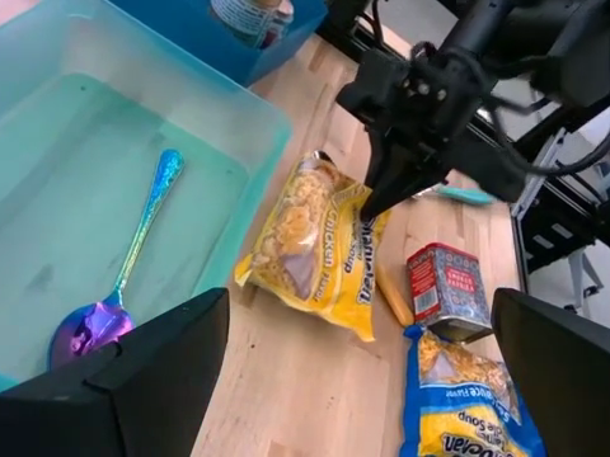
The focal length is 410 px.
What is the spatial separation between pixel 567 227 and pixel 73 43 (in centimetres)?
76.8

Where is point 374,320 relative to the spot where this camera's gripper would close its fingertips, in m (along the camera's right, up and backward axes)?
(0.046, -0.062, -0.256)

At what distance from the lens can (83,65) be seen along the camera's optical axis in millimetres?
341

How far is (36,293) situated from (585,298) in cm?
281.7

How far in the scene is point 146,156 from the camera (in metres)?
0.338

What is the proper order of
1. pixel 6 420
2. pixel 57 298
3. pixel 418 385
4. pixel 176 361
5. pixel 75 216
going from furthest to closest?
pixel 418 385
pixel 75 216
pixel 57 298
pixel 176 361
pixel 6 420

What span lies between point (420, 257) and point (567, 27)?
224 millimetres

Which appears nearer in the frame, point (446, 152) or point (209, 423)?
point (209, 423)

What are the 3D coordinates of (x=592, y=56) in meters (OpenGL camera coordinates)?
(0.186, 0.112, -0.255)

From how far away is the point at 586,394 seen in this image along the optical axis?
0.072m

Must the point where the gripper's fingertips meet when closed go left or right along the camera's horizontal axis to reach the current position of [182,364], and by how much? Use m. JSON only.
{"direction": "left", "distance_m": 0.040}

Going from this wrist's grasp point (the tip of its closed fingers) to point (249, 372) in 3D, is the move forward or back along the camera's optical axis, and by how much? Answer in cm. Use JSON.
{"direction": "forward", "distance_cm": 17.8}

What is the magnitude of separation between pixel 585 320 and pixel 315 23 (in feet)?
1.538

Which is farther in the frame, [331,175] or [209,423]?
[331,175]

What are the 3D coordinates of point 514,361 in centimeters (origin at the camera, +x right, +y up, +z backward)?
(5.0, -3.2, -9.4)

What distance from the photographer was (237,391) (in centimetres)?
27.5

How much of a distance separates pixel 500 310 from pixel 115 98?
13.78 inches

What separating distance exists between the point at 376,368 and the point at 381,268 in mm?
97

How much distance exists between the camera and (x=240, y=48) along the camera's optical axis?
1.212 ft

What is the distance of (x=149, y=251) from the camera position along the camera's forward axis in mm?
297

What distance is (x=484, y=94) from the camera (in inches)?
12.35

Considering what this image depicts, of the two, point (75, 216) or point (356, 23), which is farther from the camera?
point (356, 23)

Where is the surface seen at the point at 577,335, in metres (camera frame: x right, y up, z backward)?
(0.052, -0.020, -0.074)

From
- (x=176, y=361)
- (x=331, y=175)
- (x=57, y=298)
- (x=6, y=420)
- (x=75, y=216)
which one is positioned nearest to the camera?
(x=6, y=420)

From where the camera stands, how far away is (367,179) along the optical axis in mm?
363

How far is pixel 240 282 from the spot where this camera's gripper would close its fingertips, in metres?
0.207

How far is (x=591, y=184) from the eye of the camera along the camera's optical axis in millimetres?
779
